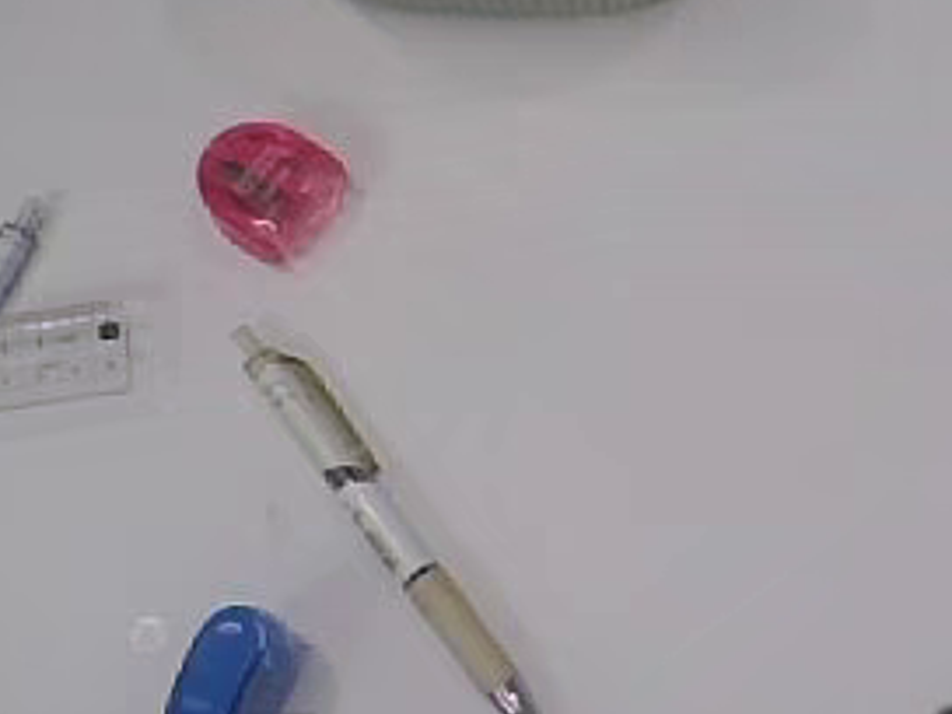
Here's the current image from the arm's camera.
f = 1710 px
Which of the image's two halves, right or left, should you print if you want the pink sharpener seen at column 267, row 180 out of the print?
right
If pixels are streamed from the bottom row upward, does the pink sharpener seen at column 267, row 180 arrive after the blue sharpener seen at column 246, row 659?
yes
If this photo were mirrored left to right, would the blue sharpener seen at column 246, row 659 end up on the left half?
no
